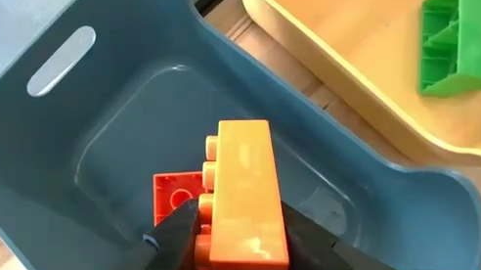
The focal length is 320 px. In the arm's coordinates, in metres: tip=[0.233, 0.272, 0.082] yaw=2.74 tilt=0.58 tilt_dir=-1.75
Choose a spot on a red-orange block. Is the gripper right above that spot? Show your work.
Red-orange block: at (244, 191)
Where the gripper would land: (235, 215)
Offset right in the picture ≈ 0.005 m
Offset up in the picture ≈ 0.006 m
Picture right, in the arm's axes = (cos(yaw), sin(yaw)) = (cos(2.74), sin(2.74)) = (-0.920, 0.391)
Picture up, in the arm's axes = (-sin(yaw), cos(yaw)) = (-0.391, -0.920)
Move = offset right * picture right + offset up * picture up = 0.005 * (-0.920, 0.391) + 0.006 * (-0.391, -0.920) = (-0.007, -0.004) m
Target = tip + move = (0.233, 0.272) + (-0.007, -0.004) = (0.226, 0.268) m
Length of the move = sqrt((-0.007)^2 + (-0.004)^2) = 0.008 m
Lined up (within 0.02 m)? 0.008 < 0.02, so yes
